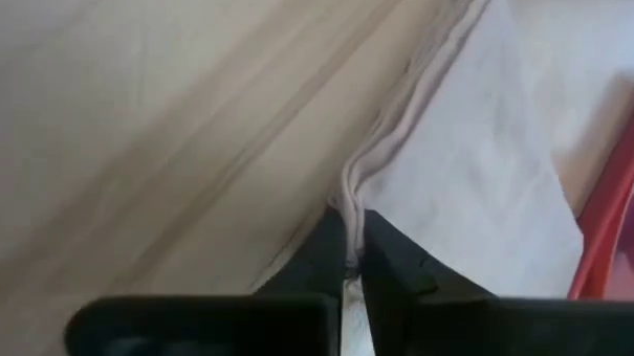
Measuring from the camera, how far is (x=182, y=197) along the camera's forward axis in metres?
0.077

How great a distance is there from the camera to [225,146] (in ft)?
0.267

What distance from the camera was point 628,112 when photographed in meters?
0.301

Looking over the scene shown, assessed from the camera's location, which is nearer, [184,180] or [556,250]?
[184,180]

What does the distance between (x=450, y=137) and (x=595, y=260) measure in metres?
0.205

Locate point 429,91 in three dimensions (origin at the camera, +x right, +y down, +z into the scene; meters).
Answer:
(0.046, -0.035, 0.138)

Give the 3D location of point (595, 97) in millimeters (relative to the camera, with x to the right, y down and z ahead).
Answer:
(213, -61, 257)

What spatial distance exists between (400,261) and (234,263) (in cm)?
4.3

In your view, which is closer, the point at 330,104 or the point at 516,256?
the point at 330,104

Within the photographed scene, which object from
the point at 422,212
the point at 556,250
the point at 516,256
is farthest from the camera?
the point at 556,250

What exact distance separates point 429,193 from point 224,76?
0.098 metres

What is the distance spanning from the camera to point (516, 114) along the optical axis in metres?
0.182

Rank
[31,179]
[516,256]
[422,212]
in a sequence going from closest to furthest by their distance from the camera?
[31,179] < [422,212] < [516,256]

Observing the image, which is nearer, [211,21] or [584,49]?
[211,21]

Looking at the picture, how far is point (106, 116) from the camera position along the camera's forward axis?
0.065 metres

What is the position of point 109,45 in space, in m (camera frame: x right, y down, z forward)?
(-0.039, -0.025, 0.063)

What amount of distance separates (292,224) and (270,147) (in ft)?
0.080

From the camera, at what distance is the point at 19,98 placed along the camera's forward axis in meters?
0.057

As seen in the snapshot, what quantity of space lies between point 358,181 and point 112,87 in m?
0.076

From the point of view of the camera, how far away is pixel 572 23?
0.213 m

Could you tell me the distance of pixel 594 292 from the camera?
0.251 metres

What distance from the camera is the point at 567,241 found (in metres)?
0.238

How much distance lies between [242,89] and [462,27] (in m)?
0.111
